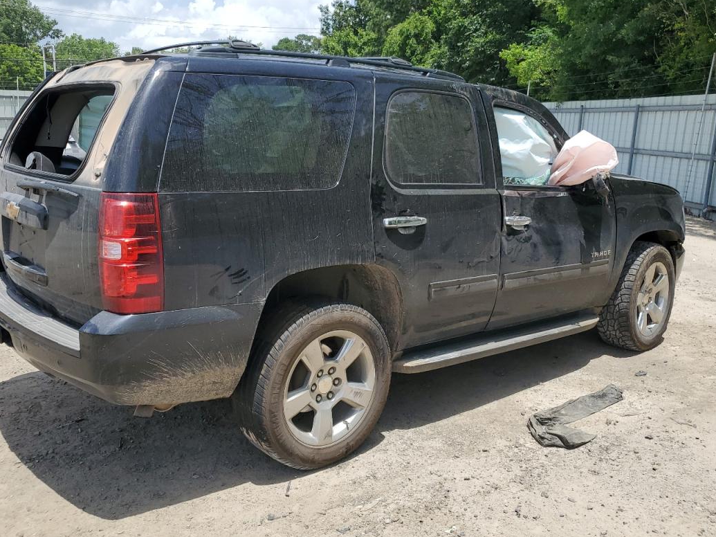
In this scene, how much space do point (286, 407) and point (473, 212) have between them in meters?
1.54

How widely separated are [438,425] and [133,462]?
5.62ft

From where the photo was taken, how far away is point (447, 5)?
28.8 meters

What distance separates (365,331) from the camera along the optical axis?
3396 mm

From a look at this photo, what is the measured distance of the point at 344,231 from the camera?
3.28 m

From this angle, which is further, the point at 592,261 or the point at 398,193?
the point at 592,261

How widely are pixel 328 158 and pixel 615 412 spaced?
2.45m

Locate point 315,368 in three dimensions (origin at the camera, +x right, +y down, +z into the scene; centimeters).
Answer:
(-20, 48, 327)

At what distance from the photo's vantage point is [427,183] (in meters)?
3.67

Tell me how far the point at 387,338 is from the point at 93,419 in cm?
175

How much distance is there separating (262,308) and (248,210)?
0.45 meters

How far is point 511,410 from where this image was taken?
425cm

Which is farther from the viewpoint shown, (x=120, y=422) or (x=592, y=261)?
(x=592, y=261)

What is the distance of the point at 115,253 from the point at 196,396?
74 cm

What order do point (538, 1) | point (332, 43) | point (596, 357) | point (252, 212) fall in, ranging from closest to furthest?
point (252, 212), point (596, 357), point (538, 1), point (332, 43)

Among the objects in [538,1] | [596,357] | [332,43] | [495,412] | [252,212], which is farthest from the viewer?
[332,43]

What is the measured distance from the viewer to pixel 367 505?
10.3 ft

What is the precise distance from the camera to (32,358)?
10.1 ft

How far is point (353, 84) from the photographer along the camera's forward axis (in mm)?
3389

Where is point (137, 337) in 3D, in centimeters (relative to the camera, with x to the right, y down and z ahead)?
(-89, 28, 270)

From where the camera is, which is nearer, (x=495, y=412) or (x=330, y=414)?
(x=330, y=414)

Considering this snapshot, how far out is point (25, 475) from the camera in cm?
324

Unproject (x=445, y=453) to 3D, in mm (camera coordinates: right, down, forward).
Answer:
(472, 996, 3647)
